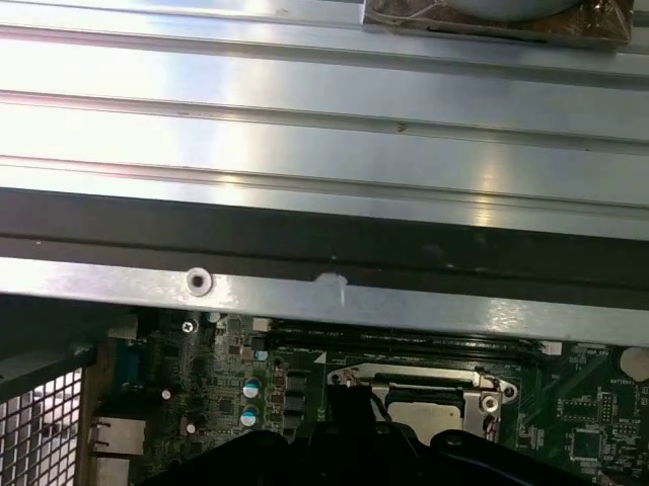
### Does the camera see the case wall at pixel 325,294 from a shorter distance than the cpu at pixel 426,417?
yep

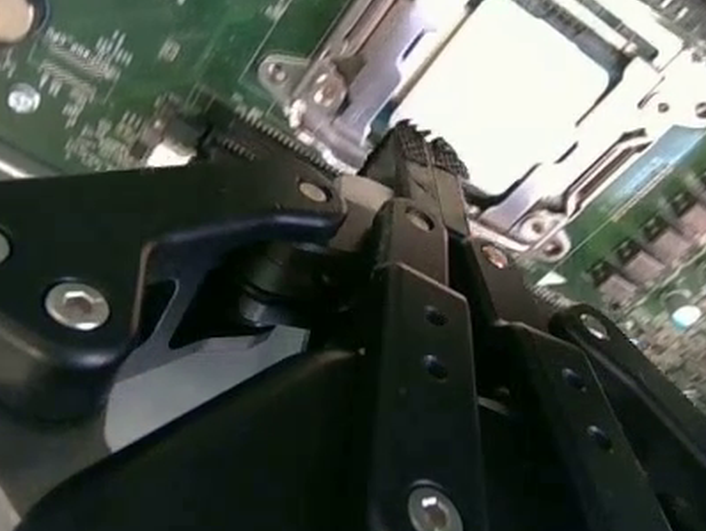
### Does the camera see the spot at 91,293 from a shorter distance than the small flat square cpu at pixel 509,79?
yep

